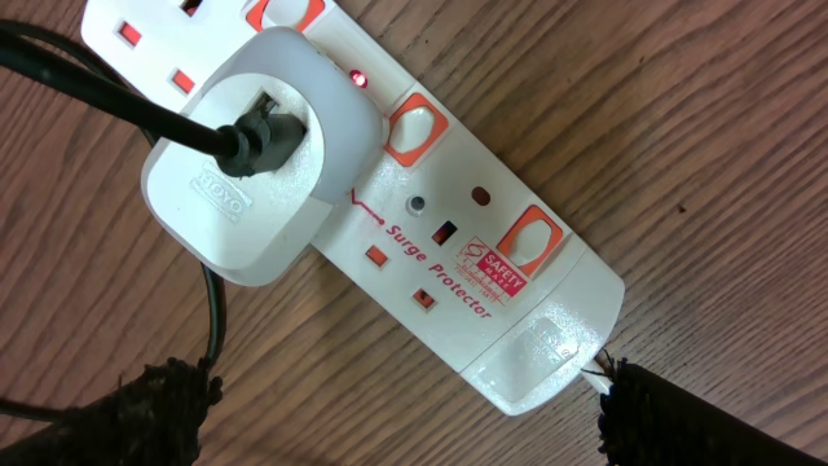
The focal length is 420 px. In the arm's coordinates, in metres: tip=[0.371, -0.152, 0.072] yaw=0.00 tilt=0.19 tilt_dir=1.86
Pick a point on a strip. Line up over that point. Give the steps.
Strip: pixel (492, 271)
Spot straight below the gripper: (419, 296)
Error right in the image: about 0.024 m
Error up in the image: about 0.010 m
Image right, in the arm's axes = (cos(yaw), sin(yaw)) = (cos(0.00), sin(0.00)) = (1.000, 0.000)
Image up, in the arm's axes = (-sin(yaw), cos(yaw)) = (0.000, 1.000)
Move = error right * image right + error up * image up = 0.024 * (1.000, 0.000) + 0.010 * (0.000, 1.000) = (0.024, 0.010) m
Goal = tip + move = (0.371, -0.152) + (0.024, 0.010) = (0.395, -0.142) m
Length of the move = sqrt(0.024^2 + 0.010^2) = 0.026 m
Lined up before moving (within 0.02 m)? 0.026 >= 0.02, so no
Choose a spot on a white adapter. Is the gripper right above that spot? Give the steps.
White adapter: pixel (261, 218)
Spot straight below the gripper: (419, 296)
Error right in the image: about -0.040 m
Error up in the image: about 0.033 m
Image right, in the arm's axes = (cos(yaw), sin(yaw)) = (cos(0.00), sin(0.00)) = (1.000, 0.000)
Image up, in the arm's axes = (-sin(yaw), cos(yaw)) = (0.000, 1.000)
Move = error right * image right + error up * image up = -0.040 * (1.000, 0.000) + 0.033 * (0.000, 1.000) = (-0.040, 0.033) m
Goal = tip + move = (0.371, -0.152) + (-0.040, 0.033) = (0.331, -0.119) m
Length of the move = sqrt((-0.040)^2 + 0.033^2) = 0.052 m
Lined up (within 0.02 m)? 0.052 >= 0.02, so no
